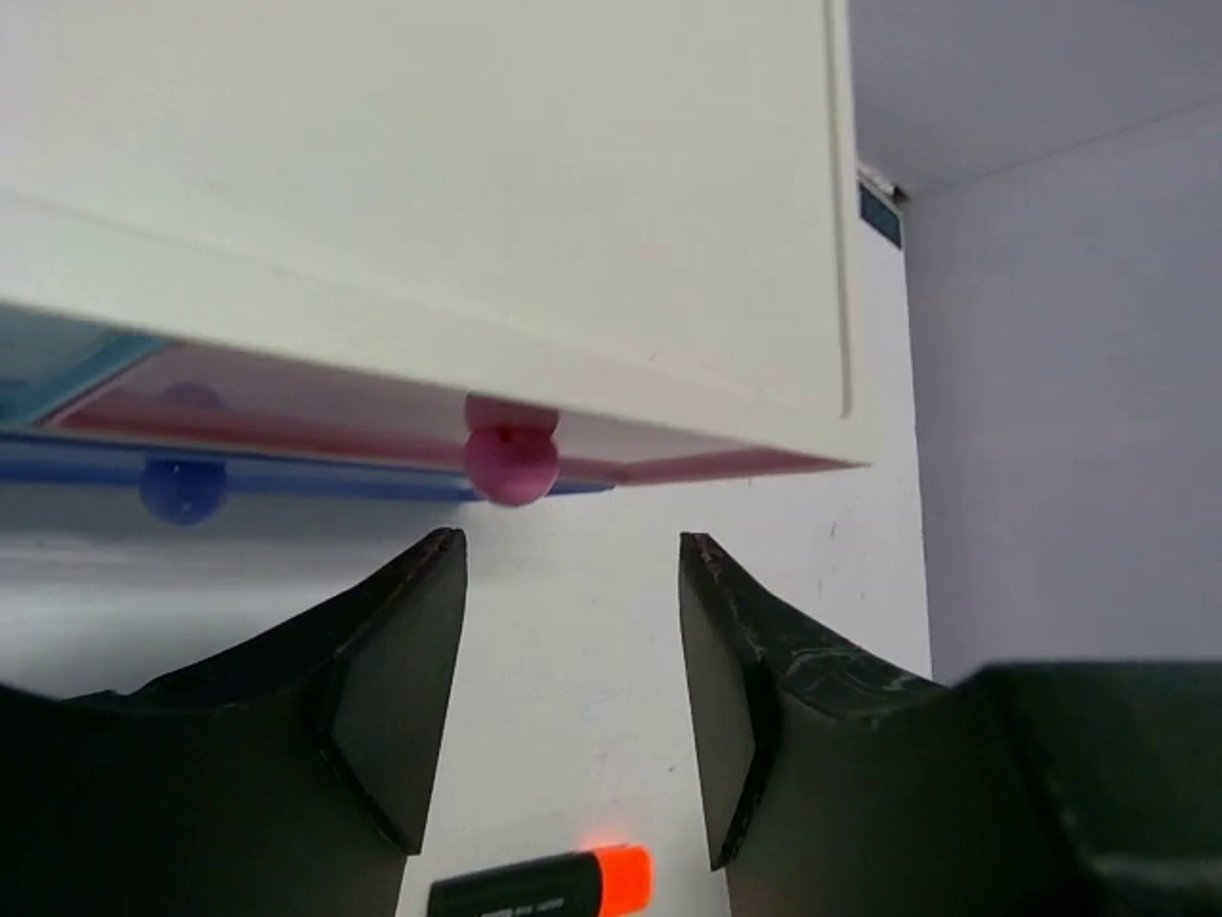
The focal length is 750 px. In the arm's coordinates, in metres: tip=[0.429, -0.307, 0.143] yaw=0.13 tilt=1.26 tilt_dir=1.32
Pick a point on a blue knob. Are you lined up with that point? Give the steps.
Blue knob: at (180, 491)
Where the gripper would land, going straight down: (272, 572)
Gap right in the image ≈ -0.042 m
Gap up in the image ≈ 0.016 m
Image right, in the arm's axes = (cos(yaw), sin(yaw)) = (cos(0.13), sin(0.13)) = (0.992, 0.130)
Image up, in the arm's axes = (-sin(yaw), cos(yaw)) = (-0.130, 0.992)
Move = gap right · image right + gap up · image up = -0.042 · (0.992, 0.130) + 0.016 · (-0.130, 0.992) = (-0.044, 0.010) m
New position = tip + move = (0.429, -0.307) + (-0.044, 0.010) = (0.385, -0.297) m
Distance to move = √((-0.044)² + 0.010²) = 0.045 m
Lined up (within 0.02 m)? 0.045 ≥ 0.02, so no
